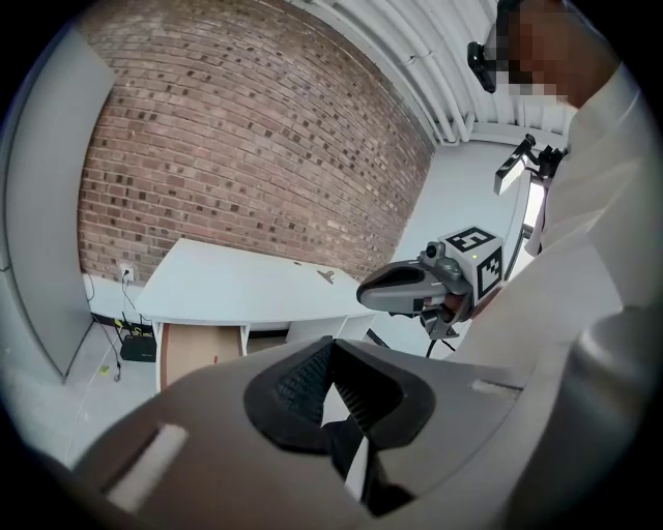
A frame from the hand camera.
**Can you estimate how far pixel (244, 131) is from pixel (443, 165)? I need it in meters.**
around 2.080 m

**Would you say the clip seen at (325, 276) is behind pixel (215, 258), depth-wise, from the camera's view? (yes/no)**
yes

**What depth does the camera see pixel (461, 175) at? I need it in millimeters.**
around 1339 mm

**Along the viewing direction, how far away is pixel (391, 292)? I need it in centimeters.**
around 17.6 cm

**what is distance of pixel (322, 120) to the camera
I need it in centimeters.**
around 82.9 cm

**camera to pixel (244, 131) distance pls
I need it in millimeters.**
around 649 mm

